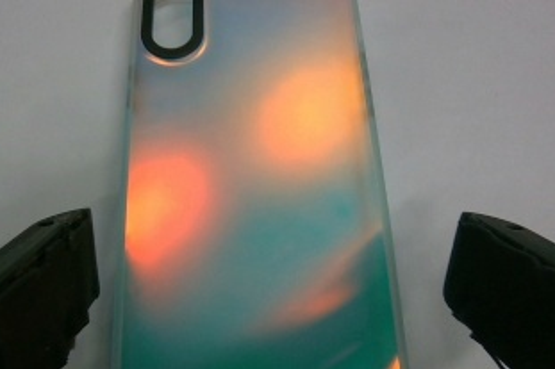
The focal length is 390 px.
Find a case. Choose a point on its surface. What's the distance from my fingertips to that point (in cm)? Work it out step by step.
Where the fingertips would meet: pixel (270, 236), depth ≈ 11.2 cm
Case: pixel (259, 221), depth ≈ 10.7 cm
Ahead = object depth - fingertip depth = 10.7 - 11.2 = -0.5 cm
Right of the fingertips ≈ -0.4 cm
Down from the fingertips ≈ -0.4 cm
Distance = √(ahead² + right² + down²) = √((-0.5)² + (-0.4)² + (-0.4)²) = 0.8 cm
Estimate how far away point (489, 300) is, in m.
0.08
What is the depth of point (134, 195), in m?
0.11
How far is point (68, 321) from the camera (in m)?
0.08
